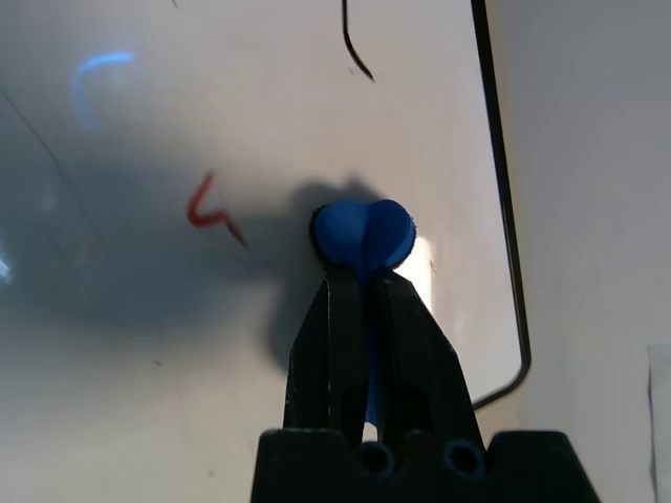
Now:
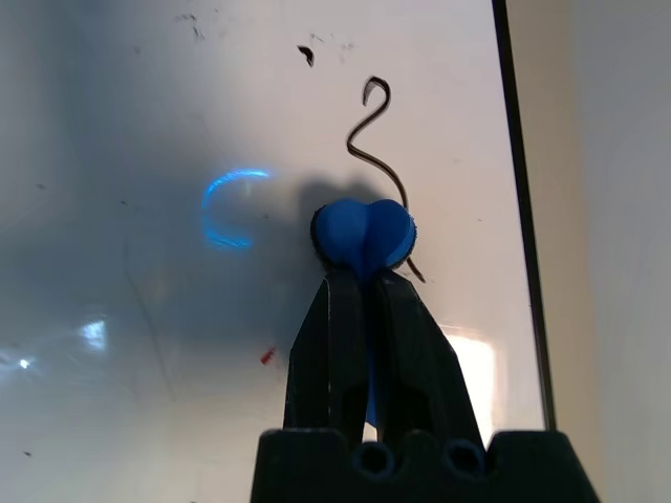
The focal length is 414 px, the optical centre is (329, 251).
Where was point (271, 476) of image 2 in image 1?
on the gripper
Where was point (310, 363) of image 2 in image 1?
on the gripper
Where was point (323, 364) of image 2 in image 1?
on the gripper
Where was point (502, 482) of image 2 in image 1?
on the gripper
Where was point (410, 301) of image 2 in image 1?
on the gripper
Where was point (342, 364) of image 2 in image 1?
on the gripper
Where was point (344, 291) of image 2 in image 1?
on the gripper
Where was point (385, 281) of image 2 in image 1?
on the gripper
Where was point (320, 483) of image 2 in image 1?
on the gripper
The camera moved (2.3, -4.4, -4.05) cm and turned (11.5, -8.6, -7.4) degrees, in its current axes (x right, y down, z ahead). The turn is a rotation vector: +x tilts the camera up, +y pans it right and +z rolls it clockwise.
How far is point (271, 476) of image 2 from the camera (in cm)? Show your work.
Same point in image 1: it moves with the camera, so can't triangulate
Depth ≈ 5.8 cm
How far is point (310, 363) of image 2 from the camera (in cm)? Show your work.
Same point in image 1: it moves with the camera, so can't triangulate
Depth ≈ 8.4 cm
